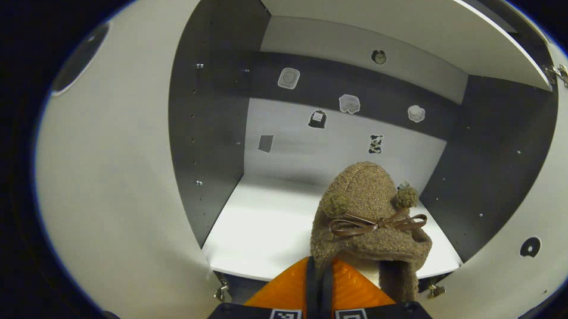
the depth at the spot at pixel x=224, y=208? A rough figure will do. 36 centimetres
Where along the depth axis is the shelf at x=259, y=234, counting from the camera? A rough figure will do. 32 centimetres
Which one is more distant from the lens: the spot at pixel x=443, y=83 or the spot at pixel x=444, y=57? the spot at pixel x=443, y=83
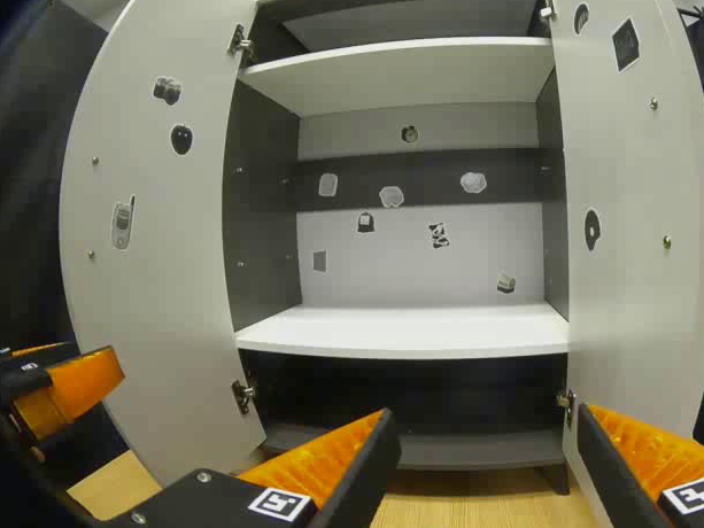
the depth at the tall pale shoe cabinet at x=415, y=330? A rough figure will do. 54 centimetres
Where along the depth axis is the spot at pixel x=358, y=401, counting from the camera? A rough figure will do. 68 centimetres
Which one is more distant from the lens: the spot at pixel x=347, y=232 or the spot at pixel x=298, y=4? the spot at pixel x=347, y=232
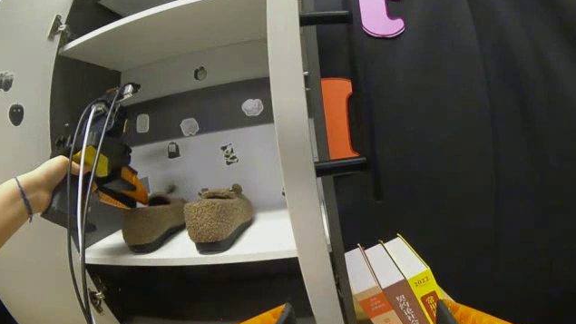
the depth at the spot at pixel x=369, y=276? A rough figure will do. 42 centimetres
Where along the depth axis is the spot at pixel x=551, y=149, counting from the camera? A rough figure will do. 59 centimetres
Which one is more distant from the lens: the spot at pixel x=454, y=18 or the spot at pixel x=229, y=221? the spot at pixel x=454, y=18
